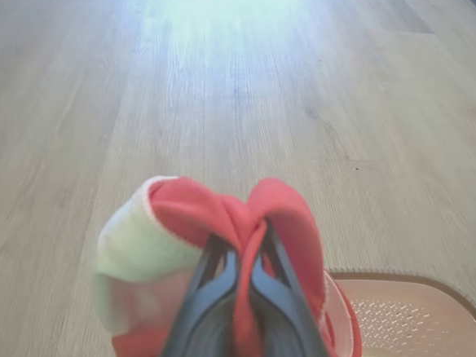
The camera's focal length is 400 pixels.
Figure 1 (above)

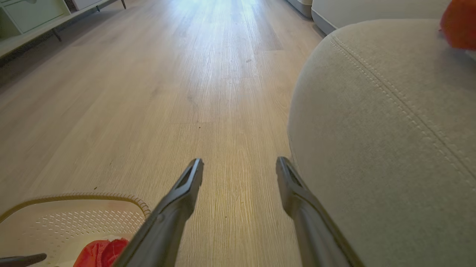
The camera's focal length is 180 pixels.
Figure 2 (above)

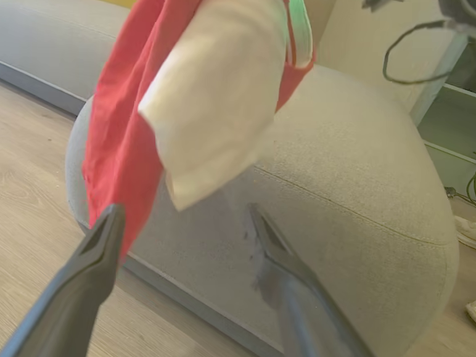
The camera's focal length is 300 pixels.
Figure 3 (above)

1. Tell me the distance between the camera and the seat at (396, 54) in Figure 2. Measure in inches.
7.9 inches
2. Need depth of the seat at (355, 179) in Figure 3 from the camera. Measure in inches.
14.7 inches
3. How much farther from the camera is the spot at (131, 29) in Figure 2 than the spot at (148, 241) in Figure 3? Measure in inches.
43.0 inches
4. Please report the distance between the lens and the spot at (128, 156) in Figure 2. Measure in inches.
23.0 inches
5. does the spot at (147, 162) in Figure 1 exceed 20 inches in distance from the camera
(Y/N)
Y
